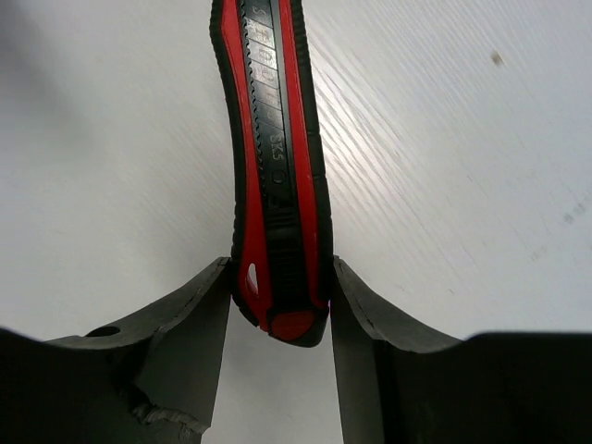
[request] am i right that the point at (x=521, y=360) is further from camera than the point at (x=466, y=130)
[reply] no
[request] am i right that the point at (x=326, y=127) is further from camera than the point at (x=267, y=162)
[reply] yes
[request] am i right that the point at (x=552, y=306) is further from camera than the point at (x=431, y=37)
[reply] yes
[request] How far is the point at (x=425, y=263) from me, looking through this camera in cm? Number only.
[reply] 23.7
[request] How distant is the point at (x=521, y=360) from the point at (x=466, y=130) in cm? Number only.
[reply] 22.0
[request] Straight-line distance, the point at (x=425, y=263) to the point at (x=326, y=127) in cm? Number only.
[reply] 10.9
